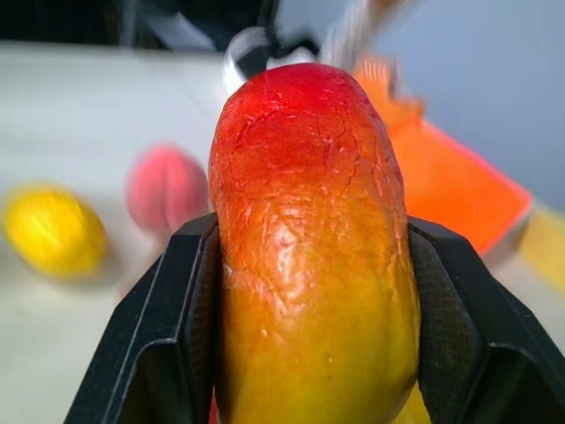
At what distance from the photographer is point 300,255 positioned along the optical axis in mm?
67

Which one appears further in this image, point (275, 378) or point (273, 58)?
point (273, 58)

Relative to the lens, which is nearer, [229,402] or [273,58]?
[229,402]

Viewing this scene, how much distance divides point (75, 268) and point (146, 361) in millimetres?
213

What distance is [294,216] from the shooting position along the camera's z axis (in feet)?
0.229

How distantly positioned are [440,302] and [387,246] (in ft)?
0.041

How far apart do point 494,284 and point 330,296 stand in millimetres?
28

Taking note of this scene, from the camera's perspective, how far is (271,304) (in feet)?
0.213

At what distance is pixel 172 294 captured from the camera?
64mm

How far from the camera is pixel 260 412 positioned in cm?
6.3

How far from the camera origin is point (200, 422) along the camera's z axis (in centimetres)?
6.6

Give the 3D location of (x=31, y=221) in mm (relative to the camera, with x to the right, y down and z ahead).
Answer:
(-156, 6, 239)

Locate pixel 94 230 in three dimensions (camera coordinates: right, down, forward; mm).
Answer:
(-123, 12, 254)

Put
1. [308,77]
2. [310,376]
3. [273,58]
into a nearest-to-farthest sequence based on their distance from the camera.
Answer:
[310,376] < [308,77] < [273,58]

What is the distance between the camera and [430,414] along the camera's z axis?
0.233ft

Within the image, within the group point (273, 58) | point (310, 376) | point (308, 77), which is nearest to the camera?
point (310, 376)

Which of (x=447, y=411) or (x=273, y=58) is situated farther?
(x=273, y=58)

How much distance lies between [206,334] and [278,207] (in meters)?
0.025

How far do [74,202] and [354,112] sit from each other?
23.2cm

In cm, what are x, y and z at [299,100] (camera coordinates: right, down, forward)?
(0.4, -2.5, 8.8)

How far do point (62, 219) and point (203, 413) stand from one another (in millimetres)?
220

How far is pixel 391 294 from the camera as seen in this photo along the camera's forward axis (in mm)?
68

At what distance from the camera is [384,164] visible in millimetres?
83
